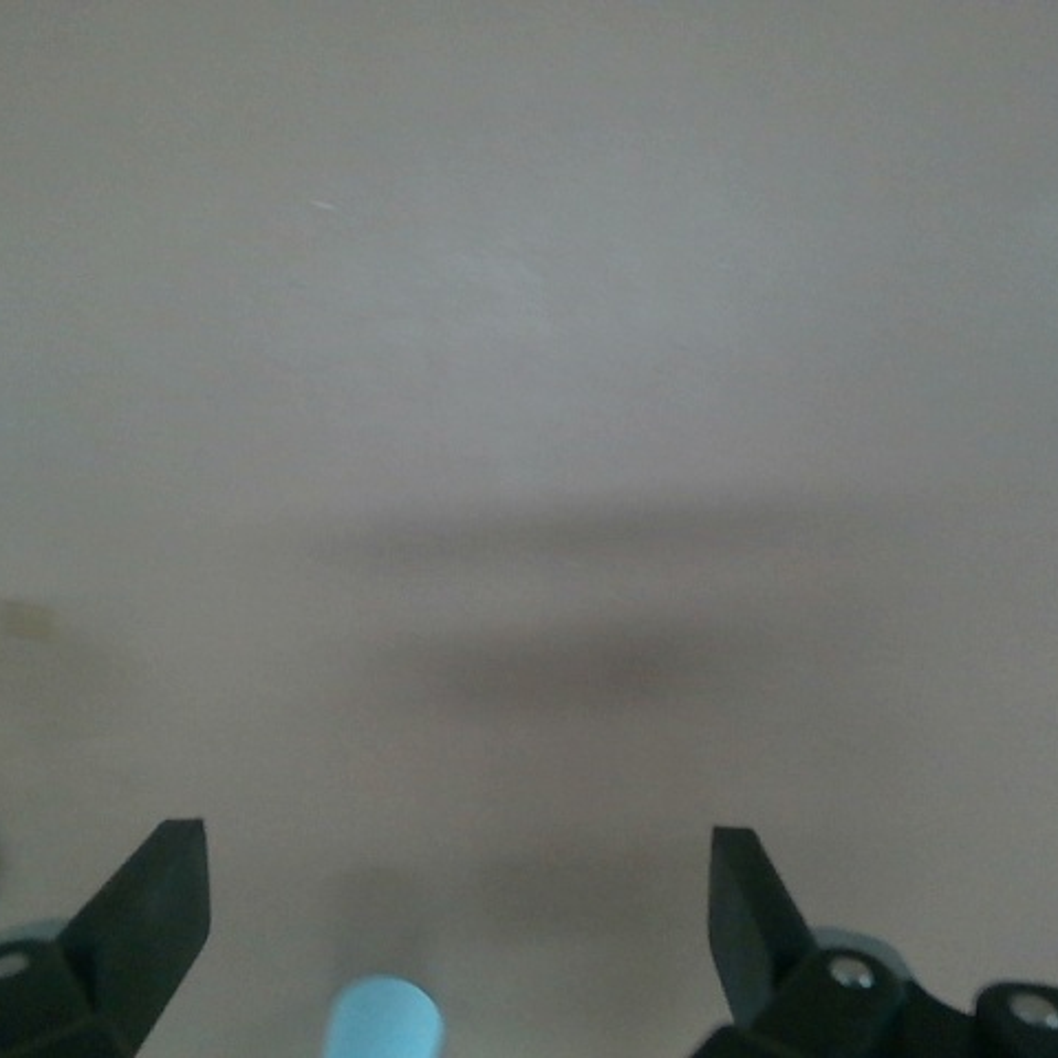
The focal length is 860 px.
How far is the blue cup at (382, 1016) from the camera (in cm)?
57.1
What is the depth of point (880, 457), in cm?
51.5
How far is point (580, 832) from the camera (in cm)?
55.9
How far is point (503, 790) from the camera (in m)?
0.556
